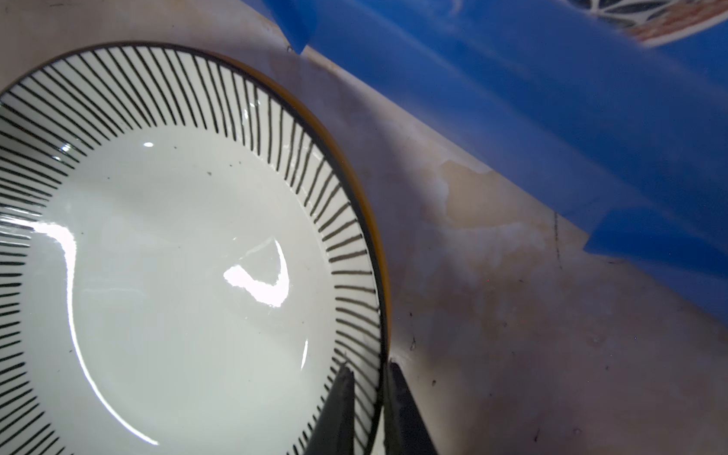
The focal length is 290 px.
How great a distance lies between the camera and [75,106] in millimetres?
117

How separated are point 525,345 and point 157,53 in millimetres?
189

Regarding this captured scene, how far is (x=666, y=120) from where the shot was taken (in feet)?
0.133

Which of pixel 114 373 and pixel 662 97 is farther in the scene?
pixel 114 373

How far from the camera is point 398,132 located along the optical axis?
14.1 cm

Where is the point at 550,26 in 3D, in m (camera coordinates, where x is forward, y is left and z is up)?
(0.042, -0.028, 0.028)

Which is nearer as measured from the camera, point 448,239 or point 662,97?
point 662,97

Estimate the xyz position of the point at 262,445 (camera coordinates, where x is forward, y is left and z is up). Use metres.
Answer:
(0.128, 0.043, -0.087)

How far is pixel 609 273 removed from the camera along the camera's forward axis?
13.1 cm

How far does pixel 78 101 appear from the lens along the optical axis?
11.7 cm

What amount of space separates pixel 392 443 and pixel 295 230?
79 millimetres

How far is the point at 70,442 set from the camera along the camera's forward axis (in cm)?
13.6

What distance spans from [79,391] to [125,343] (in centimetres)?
2.9

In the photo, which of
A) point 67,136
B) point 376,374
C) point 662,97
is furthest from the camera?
point 67,136

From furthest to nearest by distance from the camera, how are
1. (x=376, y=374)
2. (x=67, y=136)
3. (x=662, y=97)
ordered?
(x=67, y=136) → (x=376, y=374) → (x=662, y=97)

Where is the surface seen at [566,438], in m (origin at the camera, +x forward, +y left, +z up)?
(0.136, -0.092, -0.089)

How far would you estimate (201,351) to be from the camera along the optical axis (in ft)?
0.444

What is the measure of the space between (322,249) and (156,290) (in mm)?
83

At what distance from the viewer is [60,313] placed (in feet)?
0.464

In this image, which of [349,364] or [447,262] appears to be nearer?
[349,364]

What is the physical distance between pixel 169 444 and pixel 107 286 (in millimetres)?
74

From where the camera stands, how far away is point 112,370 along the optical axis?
5.62 inches

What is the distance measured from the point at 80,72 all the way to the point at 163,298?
0.092m
